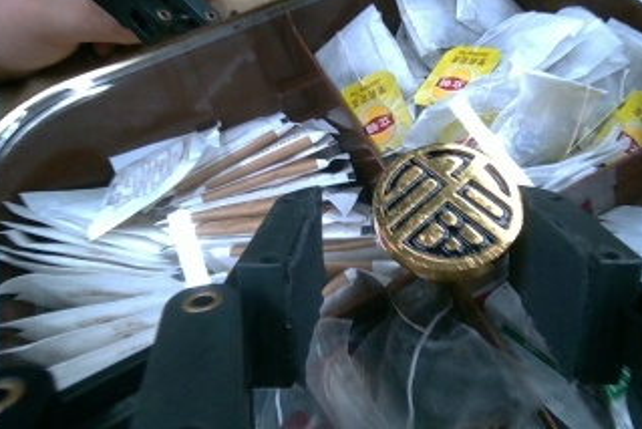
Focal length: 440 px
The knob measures 31mm across.
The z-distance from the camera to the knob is 92mm.
